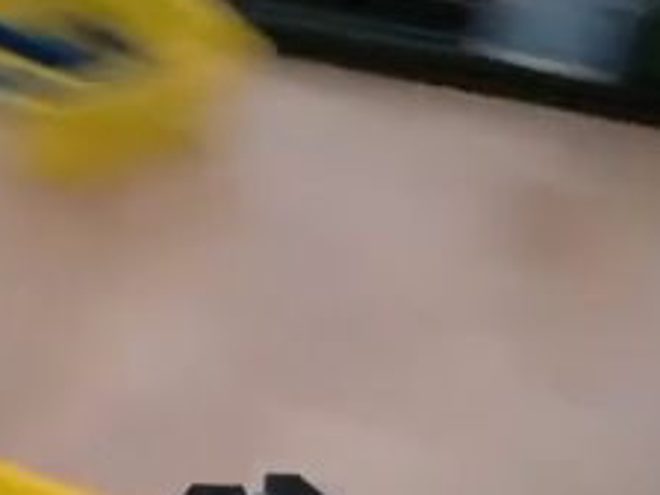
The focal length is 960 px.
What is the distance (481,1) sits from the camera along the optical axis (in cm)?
55.5

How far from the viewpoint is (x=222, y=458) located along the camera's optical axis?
32.9 cm

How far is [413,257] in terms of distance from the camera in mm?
417

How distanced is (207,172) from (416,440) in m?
0.172

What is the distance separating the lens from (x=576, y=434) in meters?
0.354

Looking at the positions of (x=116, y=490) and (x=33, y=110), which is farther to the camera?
(x=33, y=110)

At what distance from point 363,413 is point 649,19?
26.7 centimetres

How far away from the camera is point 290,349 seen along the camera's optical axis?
37.2cm

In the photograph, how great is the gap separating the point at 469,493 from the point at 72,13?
34.0 cm

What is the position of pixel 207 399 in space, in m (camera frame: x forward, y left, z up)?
(0.348, 0.045, -0.056)

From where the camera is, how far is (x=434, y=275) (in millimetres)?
410

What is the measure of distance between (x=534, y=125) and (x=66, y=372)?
26.7cm

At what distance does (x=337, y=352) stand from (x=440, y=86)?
0.196 meters

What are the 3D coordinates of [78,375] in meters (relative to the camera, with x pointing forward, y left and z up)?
(0.350, 0.095, -0.048)

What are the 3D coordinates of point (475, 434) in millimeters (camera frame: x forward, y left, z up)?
(349, -51, -67)

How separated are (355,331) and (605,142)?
0.594 feet

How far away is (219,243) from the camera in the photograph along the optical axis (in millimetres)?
414

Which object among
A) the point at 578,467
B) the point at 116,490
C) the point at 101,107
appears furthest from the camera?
the point at 101,107

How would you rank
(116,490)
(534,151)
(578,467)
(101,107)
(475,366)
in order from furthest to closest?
(534,151), (101,107), (475,366), (578,467), (116,490)

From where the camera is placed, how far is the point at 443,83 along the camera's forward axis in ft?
1.695

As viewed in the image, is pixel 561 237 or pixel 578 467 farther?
pixel 561 237

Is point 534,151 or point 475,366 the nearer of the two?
point 475,366

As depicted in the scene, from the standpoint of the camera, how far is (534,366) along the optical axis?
1.237 ft
